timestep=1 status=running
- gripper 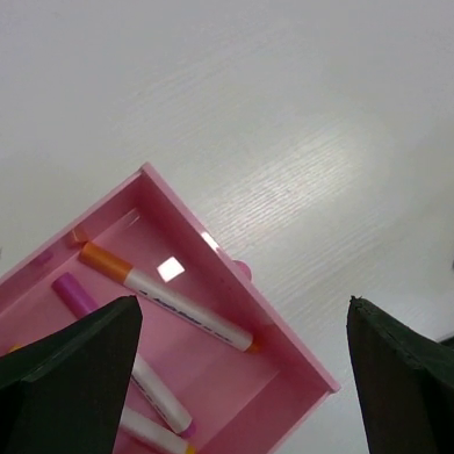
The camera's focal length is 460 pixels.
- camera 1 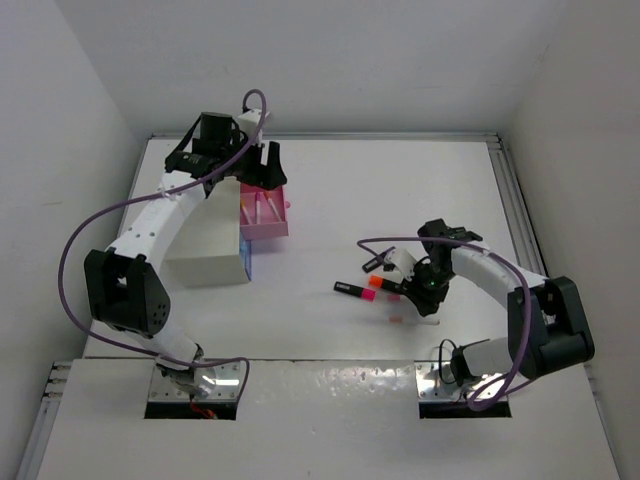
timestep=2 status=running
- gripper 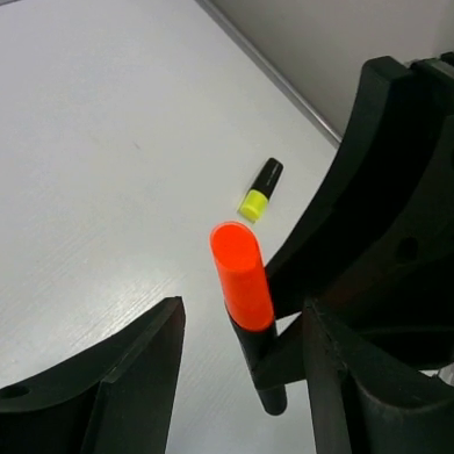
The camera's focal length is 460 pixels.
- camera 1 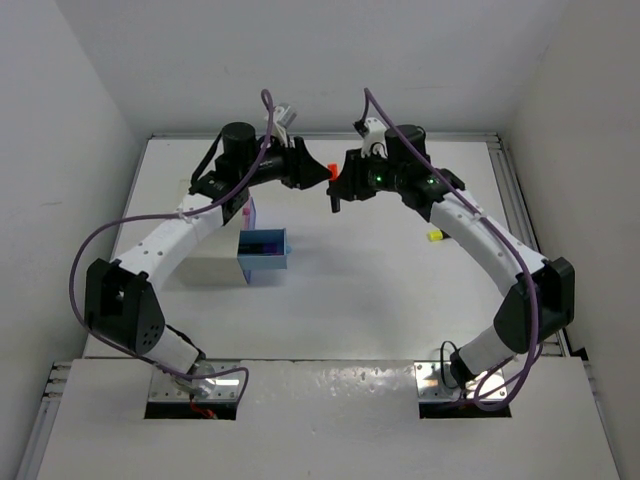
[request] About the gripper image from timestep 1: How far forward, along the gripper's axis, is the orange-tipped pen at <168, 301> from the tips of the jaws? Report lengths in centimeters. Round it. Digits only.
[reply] 7
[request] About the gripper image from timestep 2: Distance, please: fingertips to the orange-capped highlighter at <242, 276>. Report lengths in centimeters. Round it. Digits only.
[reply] 1
